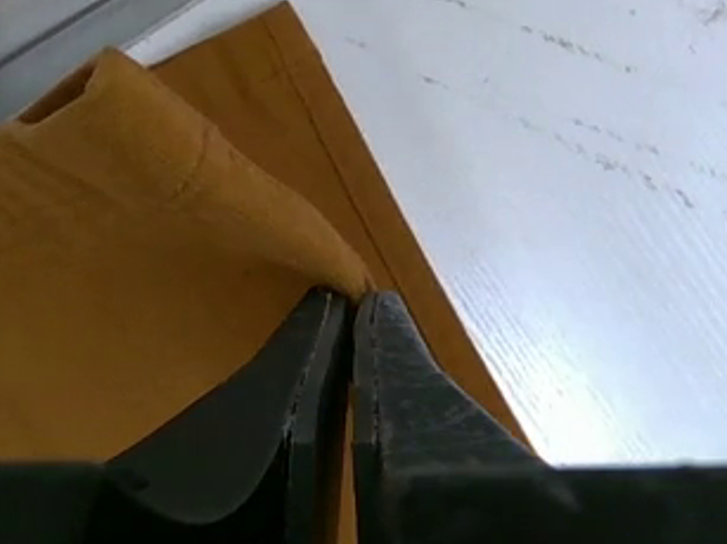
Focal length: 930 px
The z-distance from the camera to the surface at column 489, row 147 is 30 centimetres.
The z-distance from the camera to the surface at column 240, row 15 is 28 centimetres.
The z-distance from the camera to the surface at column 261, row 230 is 18 centimetres.
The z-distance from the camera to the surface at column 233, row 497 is 7 centimetres.
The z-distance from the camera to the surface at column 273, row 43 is 28 centimetres.
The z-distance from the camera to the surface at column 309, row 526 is 9 centimetres.
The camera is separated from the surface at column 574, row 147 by 31 centimetres.
